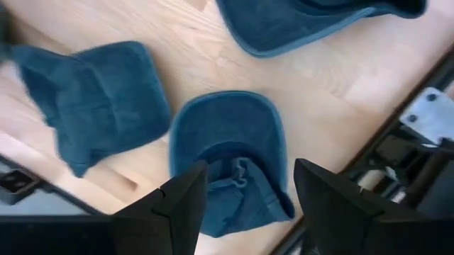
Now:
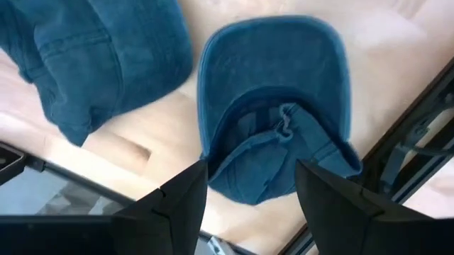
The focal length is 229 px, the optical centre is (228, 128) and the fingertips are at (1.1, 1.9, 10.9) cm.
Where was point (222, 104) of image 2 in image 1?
[191, 154]
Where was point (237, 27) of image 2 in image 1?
[206, 98]
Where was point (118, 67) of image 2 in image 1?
[114, 123]
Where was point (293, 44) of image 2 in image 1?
[248, 113]
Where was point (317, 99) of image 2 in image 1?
[265, 156]
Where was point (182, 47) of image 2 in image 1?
[162, 112]
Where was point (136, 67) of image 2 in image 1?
[128, 124]
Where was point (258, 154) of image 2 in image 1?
[219, 196]
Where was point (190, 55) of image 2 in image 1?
[168, 117]
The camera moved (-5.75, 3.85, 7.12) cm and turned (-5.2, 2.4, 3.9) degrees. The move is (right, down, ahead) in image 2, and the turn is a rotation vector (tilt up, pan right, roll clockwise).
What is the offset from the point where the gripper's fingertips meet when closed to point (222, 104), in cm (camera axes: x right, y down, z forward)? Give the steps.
In image 1: (191, 154)
Lens distortion: small
Without the rotation = (191, 154) rotated by (5.2, -2.4, -3.9) degrees = (183, 136)
Disparity in x = 183 - 222 = -39 px
Pixels from centre = 183 - 228 = -45 px
Depth = (focal length * move right - pixels from centre * move ahead) / disparity = (229 * (-5.75) - (-45) * 7.12) / (-39) = (-1316.75 - (-320.4)) / (-39) = -996.35 / (-39) = 25.5 cm
Right of the camera = (x - centre x) * depth / focal length = (222 - 228) * 25.5 / 229 = -0.7 cm
Down from the camera = (y - centre y) * depth / focal length = (104 - 128) * 25.5 / 229 = -2.7 cm
From the fingertips = (right, down, depth) - fingertips = (-0.7, -2.7, 25.5) - (1.1, 1.9, 10.9) = (-1.8, -4.6, 14.6) cm
Would the fingertips close on that exact spot? no
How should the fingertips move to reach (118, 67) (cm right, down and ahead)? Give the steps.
In image 1: (114, 123)
Lens distortion: small
Without the rotation = (114, 123) rotated by (5.2, -2.4, -3.9) degrees = (100, 110)
Disparity in y = 110 - 67 = 43 px
Pixels from centre = 110 - 128 = -18 px
Depth = (focal length * move down - pixels from centre * move ahead) / disparity = (229 * 3.85 - (-18) * 7.12) / 43 = (881.65 - (-128.16)) / 43 = 1009.81 / 43 = 23.5 cm
Right of the camera ~ -11.4 cm
Down from the camera ~ -6.4 cm
From the fingertips = (right, down, depth) - fingertips = (-11.4, -6.4, 23.5) - (1.1, 1.9, 10.9) = (-12.5, -8.3, 12.6) cm
Would the fingertips close on that exact spot? no
